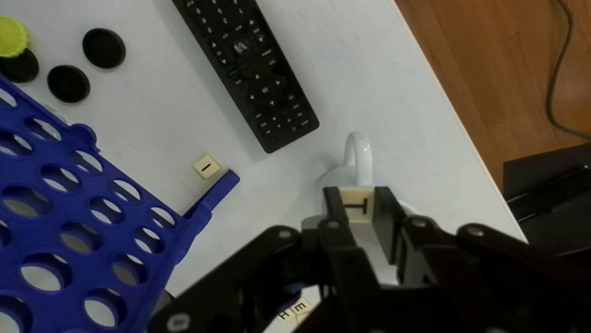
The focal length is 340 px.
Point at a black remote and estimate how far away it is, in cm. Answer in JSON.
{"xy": [226, 23], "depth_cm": 26.2}
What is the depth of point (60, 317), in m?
0.167
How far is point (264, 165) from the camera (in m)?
0.333
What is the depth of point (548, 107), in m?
0.966
